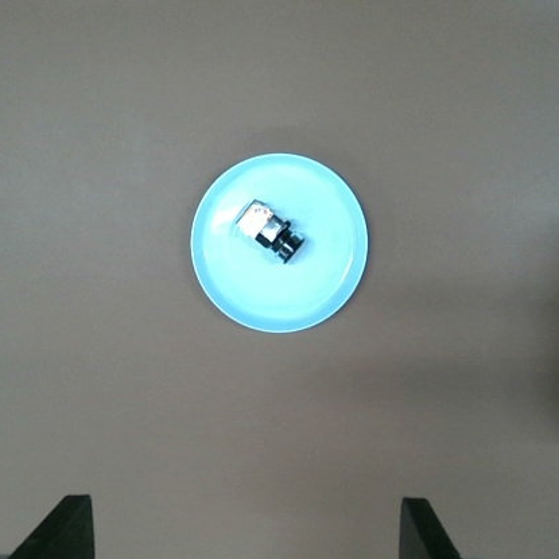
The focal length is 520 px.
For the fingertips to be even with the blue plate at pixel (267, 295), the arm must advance 16.3 in.
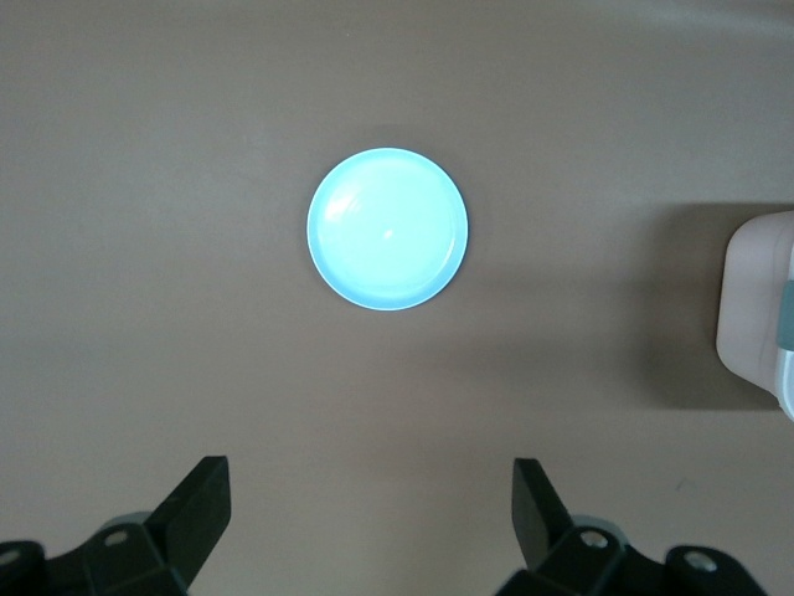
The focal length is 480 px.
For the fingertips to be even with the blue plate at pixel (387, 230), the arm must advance 16.3 in.
